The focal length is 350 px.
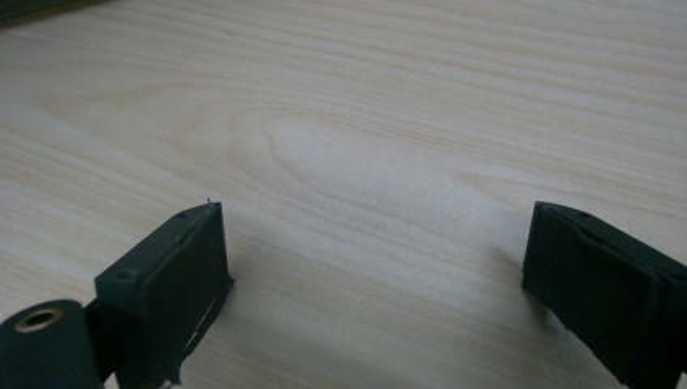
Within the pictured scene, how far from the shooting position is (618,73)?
0.453 ft

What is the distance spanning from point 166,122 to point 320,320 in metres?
0.091

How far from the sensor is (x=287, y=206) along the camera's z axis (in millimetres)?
112

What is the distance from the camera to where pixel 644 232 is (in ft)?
0.349

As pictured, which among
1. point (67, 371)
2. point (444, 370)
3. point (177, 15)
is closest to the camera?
point (67, 371)

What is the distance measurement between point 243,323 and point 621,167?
0.130m

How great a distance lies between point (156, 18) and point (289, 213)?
11.8 cm

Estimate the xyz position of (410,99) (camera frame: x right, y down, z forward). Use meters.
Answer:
(0.026, -0.036, 0.133)

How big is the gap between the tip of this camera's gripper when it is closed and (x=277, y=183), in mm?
33

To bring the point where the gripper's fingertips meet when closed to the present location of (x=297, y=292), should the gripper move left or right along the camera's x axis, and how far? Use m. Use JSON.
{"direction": "left", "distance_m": 0.022}

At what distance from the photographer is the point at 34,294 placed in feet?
0.326

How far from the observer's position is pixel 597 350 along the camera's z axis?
0.225 ft

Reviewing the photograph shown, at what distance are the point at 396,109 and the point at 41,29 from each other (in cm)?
16.0

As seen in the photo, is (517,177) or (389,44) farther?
(389,44)

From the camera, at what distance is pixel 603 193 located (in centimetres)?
11.3

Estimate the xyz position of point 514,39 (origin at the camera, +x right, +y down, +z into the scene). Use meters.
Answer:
(0.073, -0.066, 0.148)

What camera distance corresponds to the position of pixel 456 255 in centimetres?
10.4

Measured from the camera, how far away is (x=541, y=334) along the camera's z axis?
3.65 inches

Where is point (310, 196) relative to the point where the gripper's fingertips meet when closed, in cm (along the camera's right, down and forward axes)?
(-1.9, -0.8, 0.1)

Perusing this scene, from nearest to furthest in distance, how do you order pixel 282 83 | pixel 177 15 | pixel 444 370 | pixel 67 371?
1. pixel 67 371
2. pixel 444 370
3. pixel 282 83
4. pixel 177 15

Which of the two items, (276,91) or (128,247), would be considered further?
(276,91)

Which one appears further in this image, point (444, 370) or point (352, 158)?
point (352, 158)

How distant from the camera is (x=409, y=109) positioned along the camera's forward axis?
0.130 m

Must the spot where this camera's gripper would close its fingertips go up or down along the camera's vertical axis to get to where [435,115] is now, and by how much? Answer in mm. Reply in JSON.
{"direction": "up", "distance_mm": 37}

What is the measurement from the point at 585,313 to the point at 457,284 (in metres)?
0.033

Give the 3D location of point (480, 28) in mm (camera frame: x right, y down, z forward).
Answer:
(60, -73, 152)

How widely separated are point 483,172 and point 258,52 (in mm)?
101
